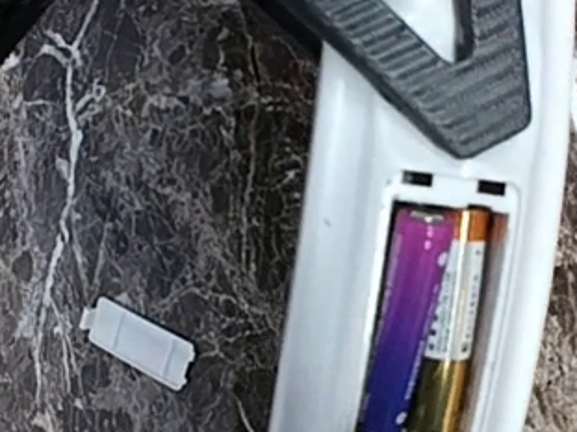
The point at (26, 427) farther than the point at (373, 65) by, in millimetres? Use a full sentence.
The point at (26, 427) is farther from the camera than the point at (373, 65) by 220 mm.
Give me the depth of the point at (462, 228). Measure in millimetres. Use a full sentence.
The estimated depth of the point at (462, 228) from the camera is 108 mm.
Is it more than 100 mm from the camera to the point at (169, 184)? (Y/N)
Y
